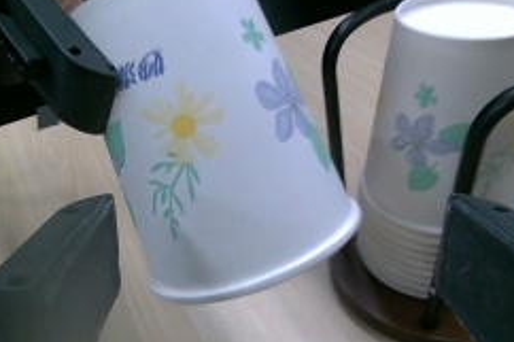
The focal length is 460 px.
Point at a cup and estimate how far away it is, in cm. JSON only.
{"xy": [245, 211], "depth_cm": 11.8}
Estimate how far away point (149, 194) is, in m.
0.12
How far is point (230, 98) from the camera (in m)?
0.12
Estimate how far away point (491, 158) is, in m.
0.17
